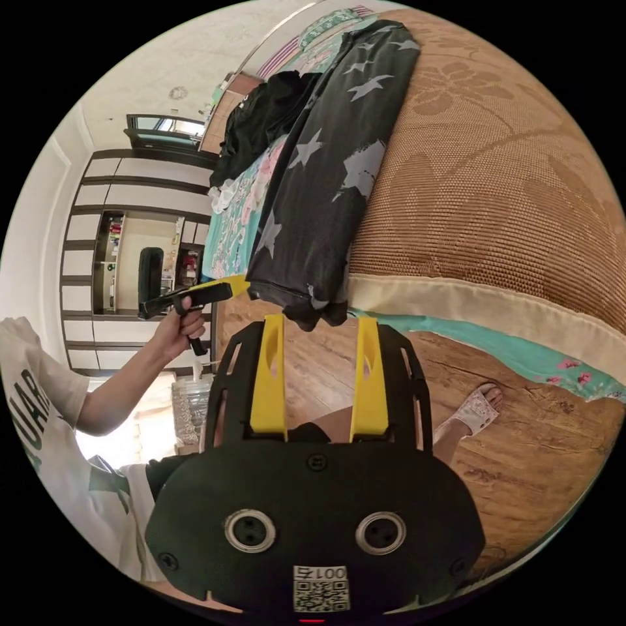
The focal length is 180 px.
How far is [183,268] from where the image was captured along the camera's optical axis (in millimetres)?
2795

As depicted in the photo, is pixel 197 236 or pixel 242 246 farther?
pixel 197 236

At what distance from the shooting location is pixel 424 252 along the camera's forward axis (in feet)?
0.423

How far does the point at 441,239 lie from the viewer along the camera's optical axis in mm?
117

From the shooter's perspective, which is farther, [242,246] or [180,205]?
[180,205]

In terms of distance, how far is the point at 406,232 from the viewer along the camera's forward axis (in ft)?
0.457

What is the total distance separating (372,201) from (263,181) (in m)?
0.387

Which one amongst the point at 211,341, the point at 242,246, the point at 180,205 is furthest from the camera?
the point at 211,341

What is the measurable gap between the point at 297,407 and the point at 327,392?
0.397m

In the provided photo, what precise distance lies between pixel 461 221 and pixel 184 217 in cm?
376.1

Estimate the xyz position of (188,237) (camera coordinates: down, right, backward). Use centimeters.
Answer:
(-147.2, -231.0, -262.7)

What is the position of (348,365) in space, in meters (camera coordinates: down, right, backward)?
(0.263, 0.182, -1.009)

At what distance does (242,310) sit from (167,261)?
6.791 ft

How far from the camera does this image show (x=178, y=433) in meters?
1.239

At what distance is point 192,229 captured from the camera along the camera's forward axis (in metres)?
2.627

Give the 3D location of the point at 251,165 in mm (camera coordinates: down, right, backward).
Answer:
(-556, -237, -504)

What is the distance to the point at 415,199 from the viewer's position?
13.0cm

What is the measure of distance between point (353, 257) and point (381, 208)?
59 mm

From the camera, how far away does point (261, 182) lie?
398mm

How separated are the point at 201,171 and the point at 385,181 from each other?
3.938 metres

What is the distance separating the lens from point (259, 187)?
405mm

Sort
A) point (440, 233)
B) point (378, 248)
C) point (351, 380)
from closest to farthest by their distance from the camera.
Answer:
1. point (440, 233)
2. point (378, 248)
3. point (351, 380)

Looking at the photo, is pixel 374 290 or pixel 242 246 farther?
pixel 242 246
